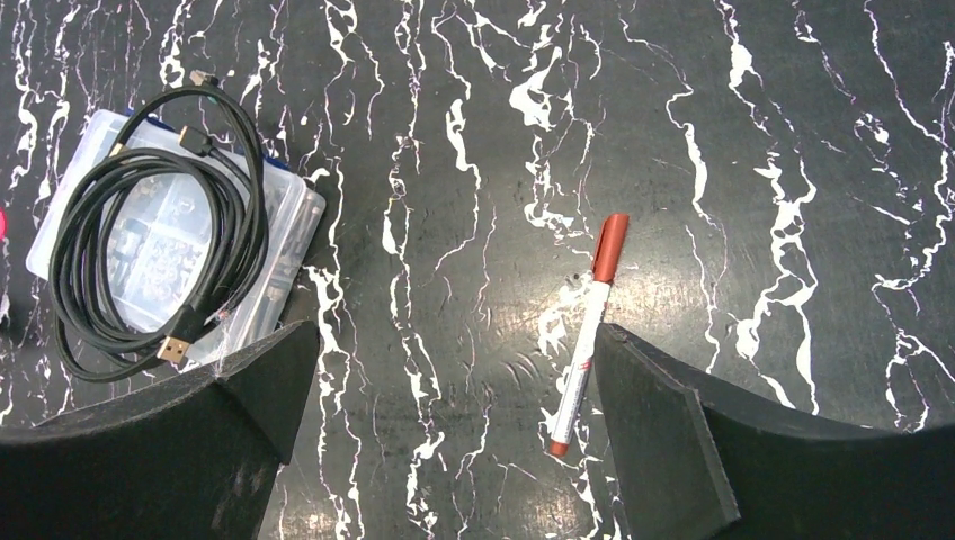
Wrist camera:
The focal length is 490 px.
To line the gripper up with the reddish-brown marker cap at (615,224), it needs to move 8.9 centimetres to the right.
